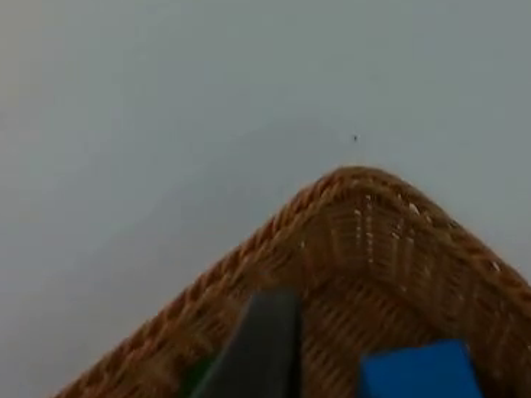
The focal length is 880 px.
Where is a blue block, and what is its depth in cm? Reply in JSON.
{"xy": [420, 388], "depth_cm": 40.5}
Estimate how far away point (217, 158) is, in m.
0.560
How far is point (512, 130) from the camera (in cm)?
57.6
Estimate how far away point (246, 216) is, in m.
0.535
